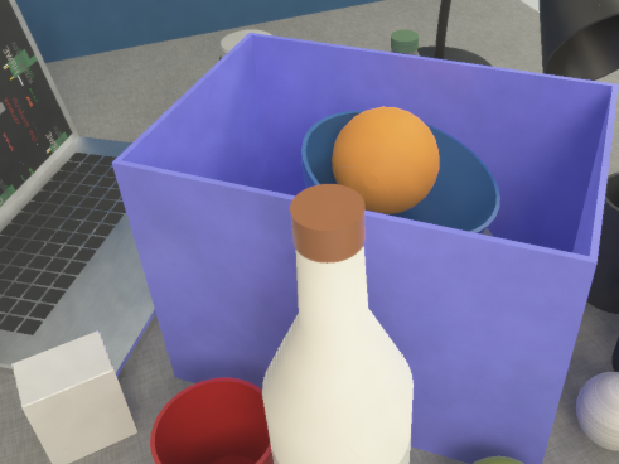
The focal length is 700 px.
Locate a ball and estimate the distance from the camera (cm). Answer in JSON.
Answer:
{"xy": [617, 411], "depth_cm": 48.5}

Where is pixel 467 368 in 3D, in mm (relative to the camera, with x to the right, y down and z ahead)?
(103, 89, 452)

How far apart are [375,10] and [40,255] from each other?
690mm

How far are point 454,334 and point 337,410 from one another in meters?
0.141

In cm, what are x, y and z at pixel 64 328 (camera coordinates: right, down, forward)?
(-21.4, 8.4, 63.5)

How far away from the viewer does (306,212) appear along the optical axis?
278mm

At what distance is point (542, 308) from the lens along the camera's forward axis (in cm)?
39.4

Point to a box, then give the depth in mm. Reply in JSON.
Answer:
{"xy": [73, 399], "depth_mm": 509}

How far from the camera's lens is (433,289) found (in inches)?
16.47

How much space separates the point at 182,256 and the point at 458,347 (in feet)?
0.646

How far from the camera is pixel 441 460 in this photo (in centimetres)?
52.3

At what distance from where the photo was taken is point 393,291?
1.420ft

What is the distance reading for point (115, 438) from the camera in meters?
0.553

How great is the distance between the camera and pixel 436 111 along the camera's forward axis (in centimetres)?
56.6

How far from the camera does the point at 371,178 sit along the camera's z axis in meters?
0.493
